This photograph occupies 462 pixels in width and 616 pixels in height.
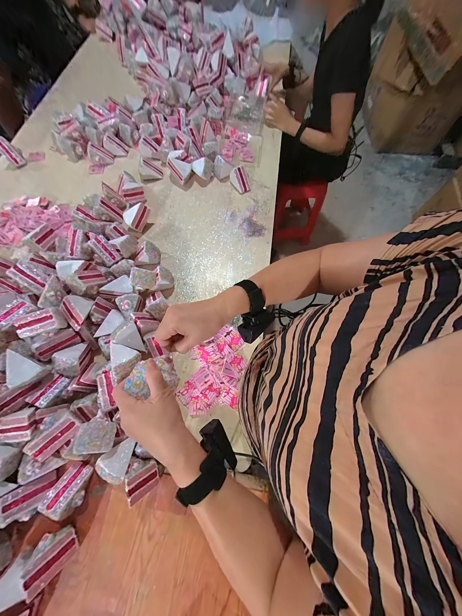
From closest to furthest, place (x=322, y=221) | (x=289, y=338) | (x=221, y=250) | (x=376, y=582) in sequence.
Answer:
1. (x=376, y=582)
2. (x=289, y=338)
3. (x=221, y=250)
4. (x=322, y=221)

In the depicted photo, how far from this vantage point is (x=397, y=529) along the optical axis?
0.116m

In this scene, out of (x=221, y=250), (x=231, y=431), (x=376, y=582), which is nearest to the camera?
(x=376, y=582)

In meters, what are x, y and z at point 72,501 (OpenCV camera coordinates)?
(-0.333, 0.408, 0.418)

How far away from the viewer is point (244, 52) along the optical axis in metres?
0.950

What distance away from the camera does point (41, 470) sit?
420 mm

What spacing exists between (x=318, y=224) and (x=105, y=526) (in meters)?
1.980

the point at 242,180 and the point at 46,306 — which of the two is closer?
the point at 46,306

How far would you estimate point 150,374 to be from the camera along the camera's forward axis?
275mm

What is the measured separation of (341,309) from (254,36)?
1571mm

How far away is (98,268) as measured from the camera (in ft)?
1.947

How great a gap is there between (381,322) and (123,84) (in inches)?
61.62

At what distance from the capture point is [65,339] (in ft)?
1.674

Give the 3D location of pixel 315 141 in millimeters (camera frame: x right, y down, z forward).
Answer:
(377, -742, 885)

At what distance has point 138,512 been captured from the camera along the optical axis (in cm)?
43.5

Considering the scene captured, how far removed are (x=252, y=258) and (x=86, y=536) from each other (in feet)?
2.640

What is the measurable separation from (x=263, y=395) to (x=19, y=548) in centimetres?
64.3

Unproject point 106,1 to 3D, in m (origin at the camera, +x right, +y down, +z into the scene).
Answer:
(-0.632, -1.561, 1.011)

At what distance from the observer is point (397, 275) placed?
0.627 ft

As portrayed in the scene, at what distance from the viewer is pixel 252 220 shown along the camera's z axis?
2.410 feet

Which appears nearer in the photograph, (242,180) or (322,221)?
(242,180)

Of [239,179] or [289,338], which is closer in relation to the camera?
[289,338]

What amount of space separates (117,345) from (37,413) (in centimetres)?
21.2
